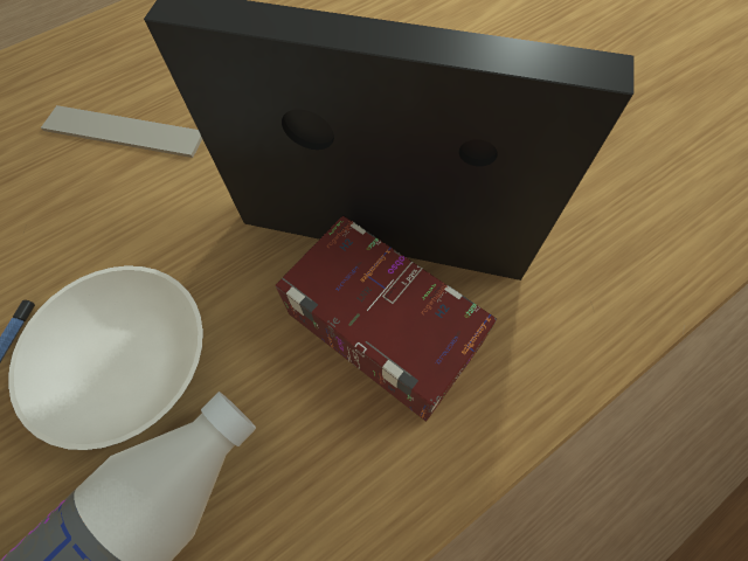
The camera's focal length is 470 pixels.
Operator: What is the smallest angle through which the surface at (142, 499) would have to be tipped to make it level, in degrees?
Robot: 28 degrees
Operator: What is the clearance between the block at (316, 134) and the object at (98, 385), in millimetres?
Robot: 68 millimeters
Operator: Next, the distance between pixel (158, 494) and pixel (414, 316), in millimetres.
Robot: 159 millimeters
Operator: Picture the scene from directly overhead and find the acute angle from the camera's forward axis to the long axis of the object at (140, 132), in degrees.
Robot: 75 degrees
